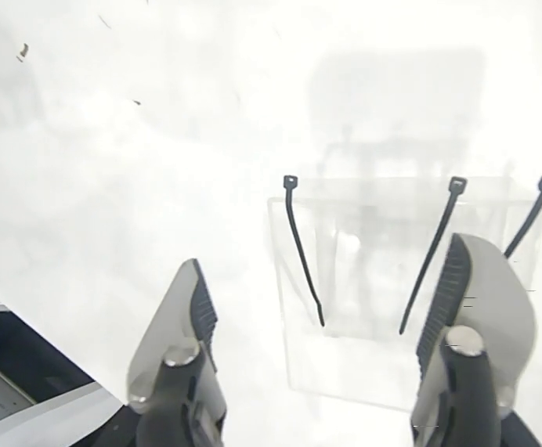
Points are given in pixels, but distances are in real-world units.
From the spot at pixel [135, 252], how far is the spot at pixel [157, 289]?
2.7 cm

Quick check: how far is the spot at pixel [51, 308] from the spot at pixel [489, 445]?
31.9 cm

Next: depth of the spot at pixel [271, 281] minus depth of the spot at pixel [458, 121].
6.1 cm

What's the spatial distance between the spot at pixel [183, 156] and the spot at pixel [458, 121]?
13.7 cm

How far back from the lens is the spot at pixel [157, 289]?
23.9 cm

depth of the spot at pixel [489, 445]
5.8 cm

Which is farther from the spot the photo was taken from, the spot at pixel [51, 308] or the spot at pixel [183, 156]?
The spot at pixel [51, 308]

Along the viewing direction, how far away is the spot at pixel [135, 252]?
23.7 cm

